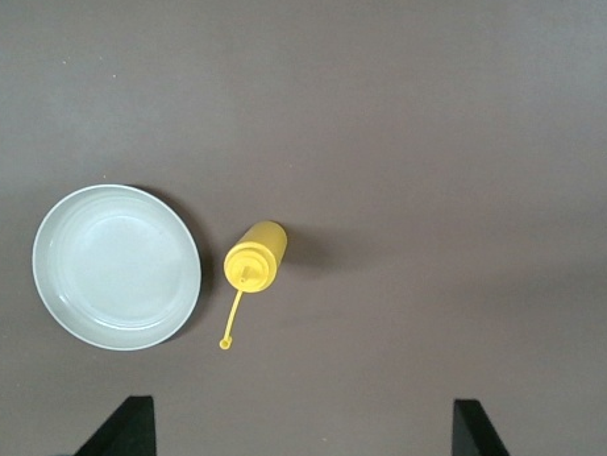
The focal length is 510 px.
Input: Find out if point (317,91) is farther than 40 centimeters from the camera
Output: yes
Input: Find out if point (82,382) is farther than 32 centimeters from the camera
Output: yes
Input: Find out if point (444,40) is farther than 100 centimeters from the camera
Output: no
